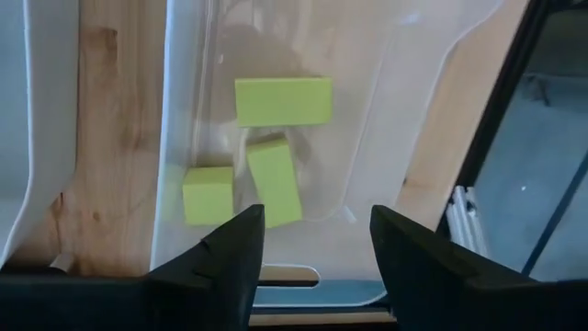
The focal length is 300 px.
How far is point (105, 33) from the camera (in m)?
0.168
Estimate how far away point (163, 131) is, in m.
0.195
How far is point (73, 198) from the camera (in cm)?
19.8
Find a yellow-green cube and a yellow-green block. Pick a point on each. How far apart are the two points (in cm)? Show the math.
Yellow-green cube: at (268, 154), depth ~ 20.0 cm
Yellow-green block: at (278, 101), depth ~ 18.3 cm
Difference in the image plane ~ 3.3 cm
Depth difference = 20.0 - 18.3 = 1.7 cm
Total distance = sqrt(difference in the image plane**2 + depth difference**2) = sqrt(3.3**2 + 1.7**2) = 3.7 cm
